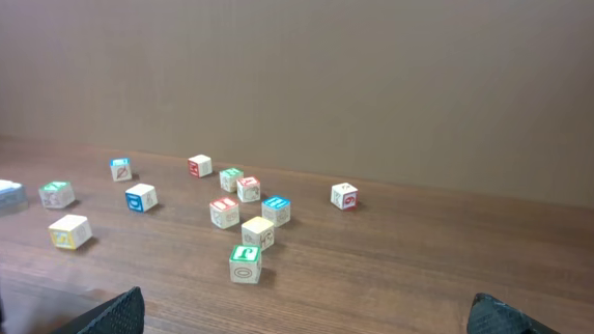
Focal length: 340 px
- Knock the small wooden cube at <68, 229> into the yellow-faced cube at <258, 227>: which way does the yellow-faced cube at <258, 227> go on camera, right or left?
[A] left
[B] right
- [B]
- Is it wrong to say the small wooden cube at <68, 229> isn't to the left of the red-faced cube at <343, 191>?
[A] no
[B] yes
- [B]
